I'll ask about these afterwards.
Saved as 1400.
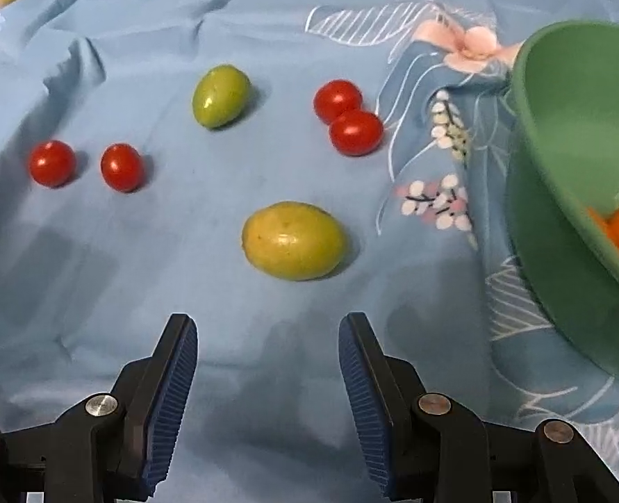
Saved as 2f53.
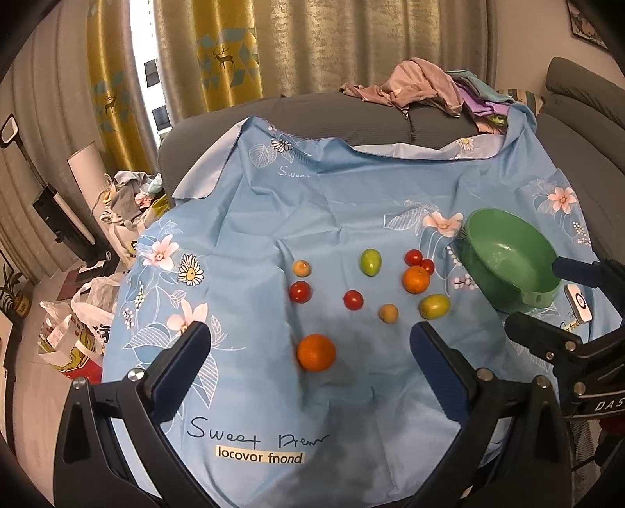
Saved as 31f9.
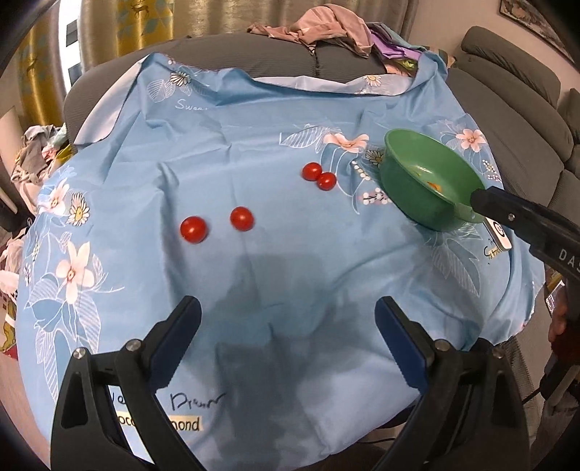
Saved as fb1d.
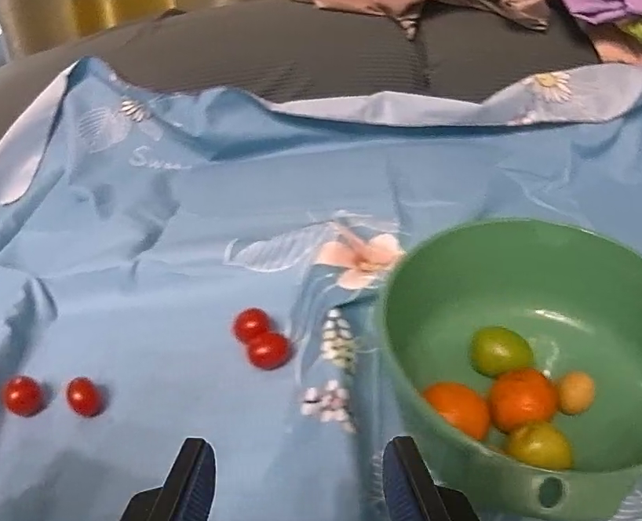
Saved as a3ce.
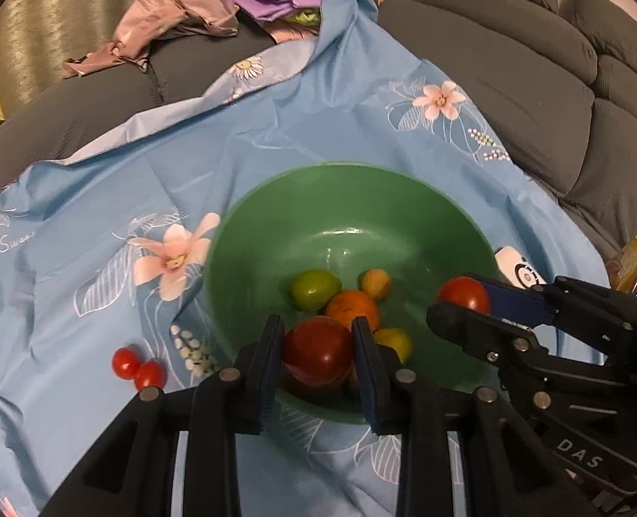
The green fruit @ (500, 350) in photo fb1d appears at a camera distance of 28.9 cm.
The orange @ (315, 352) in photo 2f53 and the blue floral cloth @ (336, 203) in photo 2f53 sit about 33.7 cm from each other.
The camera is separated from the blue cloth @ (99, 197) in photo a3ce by 31.1 cm.
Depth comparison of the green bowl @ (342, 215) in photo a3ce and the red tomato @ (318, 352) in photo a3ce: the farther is the green bowl.
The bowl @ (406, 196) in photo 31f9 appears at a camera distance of 27.5 cm.
